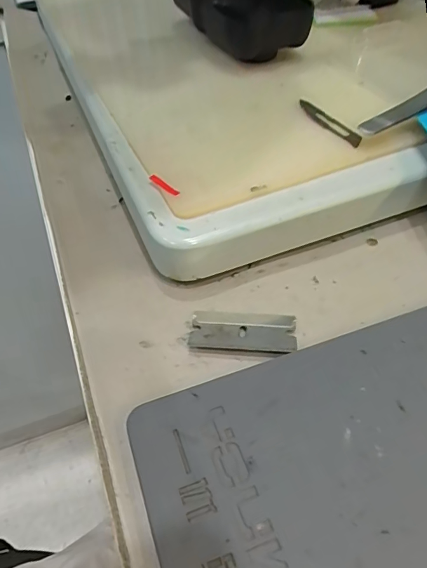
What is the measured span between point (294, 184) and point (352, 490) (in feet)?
0.39

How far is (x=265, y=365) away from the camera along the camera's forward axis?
0.15 metres

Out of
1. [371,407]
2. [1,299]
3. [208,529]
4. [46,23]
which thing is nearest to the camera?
[208,529]

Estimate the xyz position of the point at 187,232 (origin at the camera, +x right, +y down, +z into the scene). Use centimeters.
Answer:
(-1.0, -1.9, 16.3)

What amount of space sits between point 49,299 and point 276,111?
62.2 centimetres

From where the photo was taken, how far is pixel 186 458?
0.12 meters

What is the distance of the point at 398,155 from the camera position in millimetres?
193

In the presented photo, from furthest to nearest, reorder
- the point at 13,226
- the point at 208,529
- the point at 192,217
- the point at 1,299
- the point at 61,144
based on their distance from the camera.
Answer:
the point at 1,299, the point at 13,226, the point at 61,144, the point at 192,217, the point at 208,529

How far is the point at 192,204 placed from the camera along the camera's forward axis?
0.17 metres

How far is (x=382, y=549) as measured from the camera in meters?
0.11

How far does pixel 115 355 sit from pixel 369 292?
102 mm

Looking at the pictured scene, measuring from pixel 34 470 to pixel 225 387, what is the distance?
0.96 metres

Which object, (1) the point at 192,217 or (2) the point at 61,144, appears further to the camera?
(2) the point at 61,144

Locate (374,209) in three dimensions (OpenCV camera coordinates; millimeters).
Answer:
(69, -32, 187)

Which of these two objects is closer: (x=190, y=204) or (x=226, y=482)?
(x=226, y=482)

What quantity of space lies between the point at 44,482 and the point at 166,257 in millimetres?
936

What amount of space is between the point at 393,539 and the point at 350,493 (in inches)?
0.58

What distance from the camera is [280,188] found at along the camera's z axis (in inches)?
7.04

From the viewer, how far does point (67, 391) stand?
85.7 centimetres

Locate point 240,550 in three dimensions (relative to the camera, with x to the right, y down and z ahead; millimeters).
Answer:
(7, 70, 108)

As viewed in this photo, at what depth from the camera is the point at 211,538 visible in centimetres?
11.0

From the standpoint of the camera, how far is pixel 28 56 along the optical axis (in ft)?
1.15

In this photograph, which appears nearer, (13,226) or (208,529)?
(208,529)
